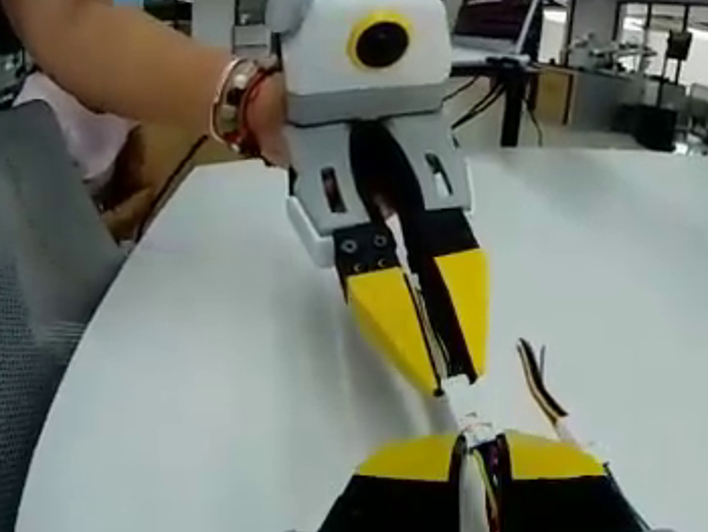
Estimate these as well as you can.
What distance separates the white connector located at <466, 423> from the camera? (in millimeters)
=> 130
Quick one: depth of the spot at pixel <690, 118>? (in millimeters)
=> 3599
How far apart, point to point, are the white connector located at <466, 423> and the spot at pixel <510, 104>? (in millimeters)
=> 752
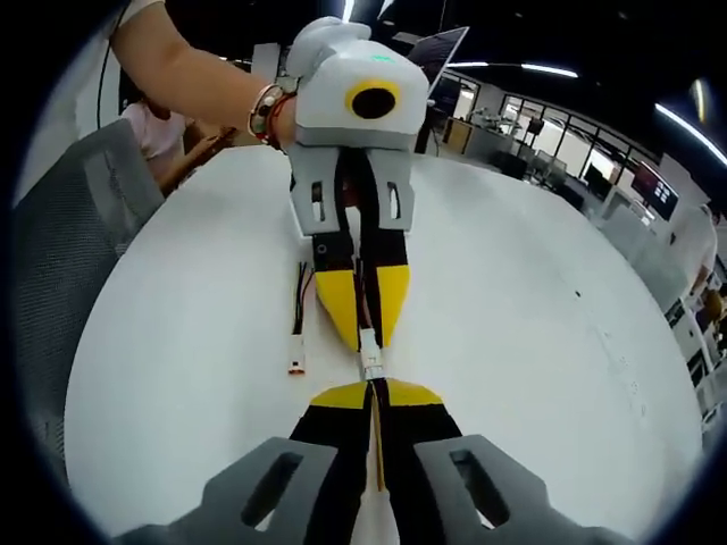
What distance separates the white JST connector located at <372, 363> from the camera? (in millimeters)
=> 132
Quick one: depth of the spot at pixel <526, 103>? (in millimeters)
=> 3772
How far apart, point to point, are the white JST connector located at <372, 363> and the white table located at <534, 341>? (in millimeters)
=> 158
